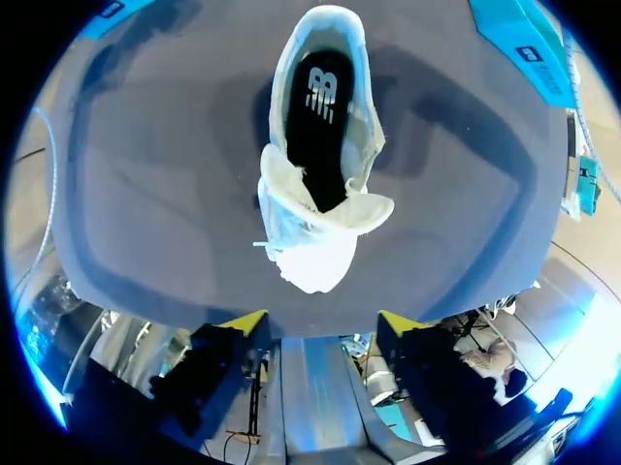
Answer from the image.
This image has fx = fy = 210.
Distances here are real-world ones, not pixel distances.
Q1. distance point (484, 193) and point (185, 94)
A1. 48.4 cm

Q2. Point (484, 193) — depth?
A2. 27.9 cm

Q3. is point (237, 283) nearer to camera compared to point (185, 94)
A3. no

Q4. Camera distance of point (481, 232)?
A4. 31.4 cm

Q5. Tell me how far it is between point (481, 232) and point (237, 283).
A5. 44.5 cm

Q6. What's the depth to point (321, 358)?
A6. 59.0 cm

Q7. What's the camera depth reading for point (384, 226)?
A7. 27.4 cm

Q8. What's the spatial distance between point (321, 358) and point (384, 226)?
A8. 52.9 cm

